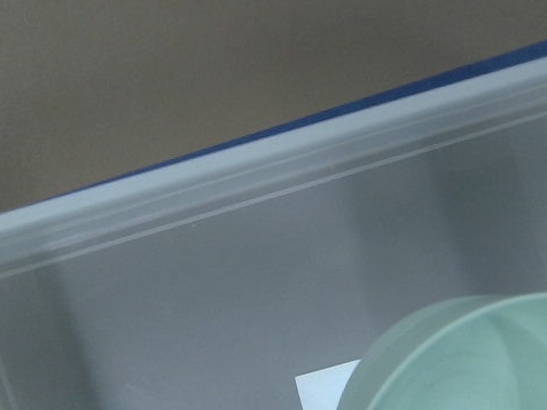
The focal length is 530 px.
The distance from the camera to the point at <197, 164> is 5.5 in.
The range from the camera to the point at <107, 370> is 9.3 in.
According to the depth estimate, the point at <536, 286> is 9.6 in from the camera.
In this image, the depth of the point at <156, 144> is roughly 9.4 in.
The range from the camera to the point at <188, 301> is 9.3 in.
